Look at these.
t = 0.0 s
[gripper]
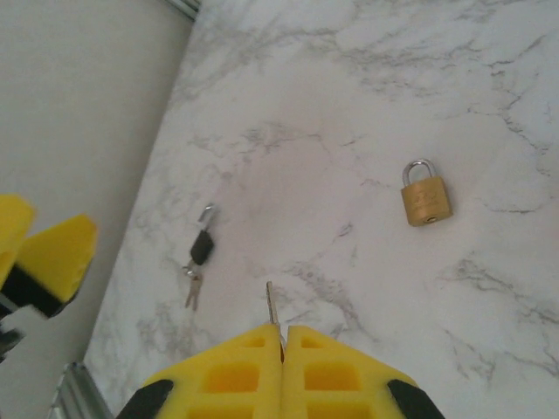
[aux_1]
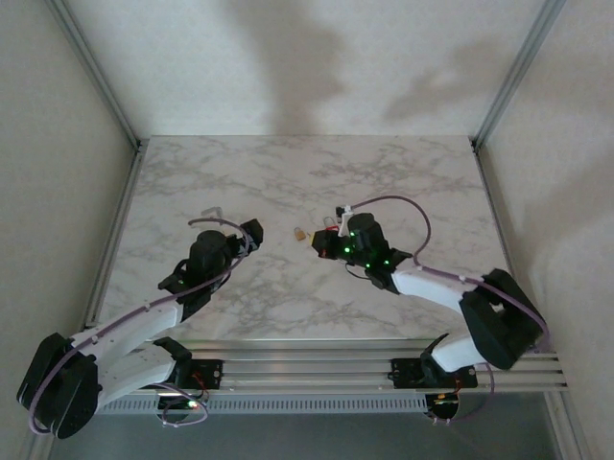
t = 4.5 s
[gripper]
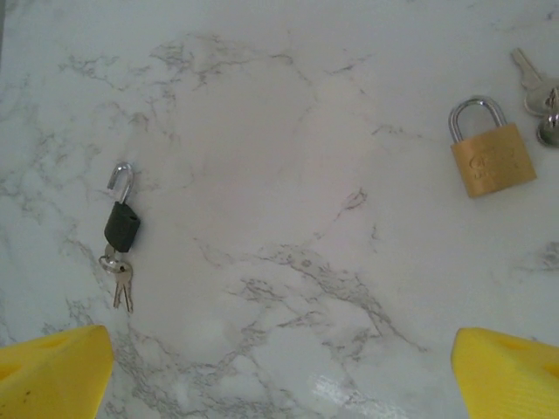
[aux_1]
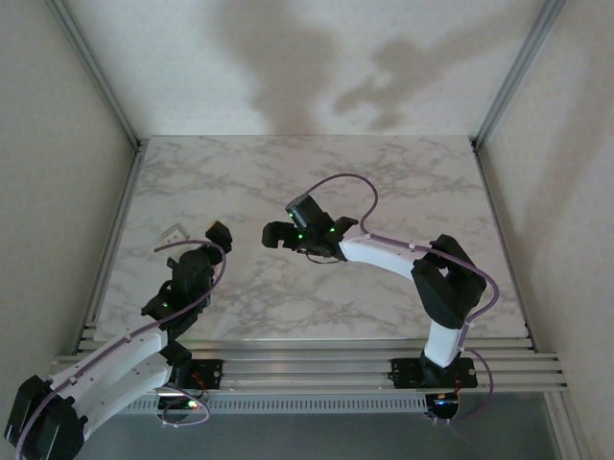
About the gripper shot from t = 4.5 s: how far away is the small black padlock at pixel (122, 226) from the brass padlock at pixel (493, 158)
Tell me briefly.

Looks like 240 mm.

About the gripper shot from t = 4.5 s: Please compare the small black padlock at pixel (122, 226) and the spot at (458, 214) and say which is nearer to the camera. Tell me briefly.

That's the spot at (458, 214).

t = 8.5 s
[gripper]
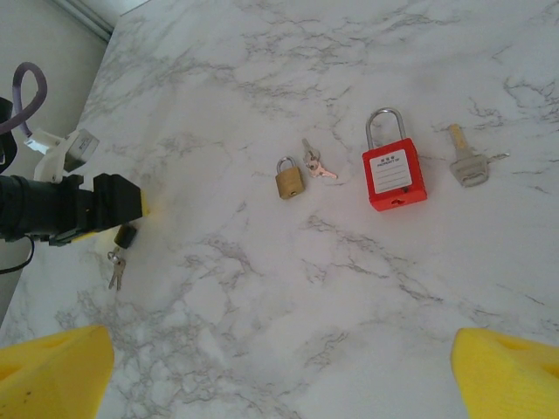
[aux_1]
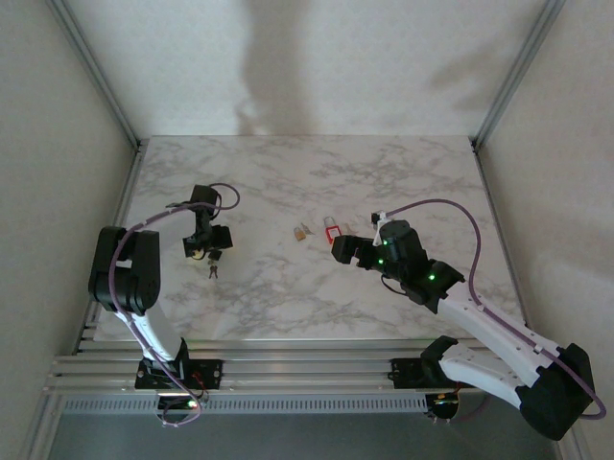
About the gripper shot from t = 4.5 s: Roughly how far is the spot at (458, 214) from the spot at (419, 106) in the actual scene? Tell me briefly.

approx 54 mm

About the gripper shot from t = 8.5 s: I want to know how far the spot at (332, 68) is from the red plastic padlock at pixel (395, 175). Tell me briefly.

156 mm

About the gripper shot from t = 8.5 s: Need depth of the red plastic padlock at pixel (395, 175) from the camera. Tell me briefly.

253 mm.

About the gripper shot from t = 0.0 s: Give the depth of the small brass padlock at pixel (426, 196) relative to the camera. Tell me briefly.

Its depth is about 201 mm.

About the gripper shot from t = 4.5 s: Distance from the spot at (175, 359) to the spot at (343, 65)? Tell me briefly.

221 mm

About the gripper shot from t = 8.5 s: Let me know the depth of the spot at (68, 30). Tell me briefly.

The spot at (68, 30) sits about 711 mm away.

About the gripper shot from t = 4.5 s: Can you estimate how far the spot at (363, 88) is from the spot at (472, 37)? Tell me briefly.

Estimated: 52 mm.

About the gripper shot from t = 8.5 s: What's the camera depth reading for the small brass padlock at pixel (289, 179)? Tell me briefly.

Its depth is about 318 mm.

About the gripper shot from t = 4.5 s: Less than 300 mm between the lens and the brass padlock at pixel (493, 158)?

yes

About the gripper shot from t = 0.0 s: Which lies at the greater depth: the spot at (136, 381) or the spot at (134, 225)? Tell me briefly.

the spot at (134, 225)

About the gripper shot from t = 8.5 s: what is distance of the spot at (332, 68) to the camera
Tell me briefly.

That's 349 mm.

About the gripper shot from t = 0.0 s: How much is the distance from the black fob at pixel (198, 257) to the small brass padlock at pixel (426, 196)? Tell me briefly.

I get 244 mm.

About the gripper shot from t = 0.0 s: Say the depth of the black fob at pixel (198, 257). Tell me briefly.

364 mm, roughly.

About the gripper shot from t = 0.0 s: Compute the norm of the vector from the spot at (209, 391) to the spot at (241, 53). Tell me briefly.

Somewhere around 471 mm.

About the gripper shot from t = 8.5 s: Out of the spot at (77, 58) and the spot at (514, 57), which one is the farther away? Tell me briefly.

It's the spot at (77, 58).

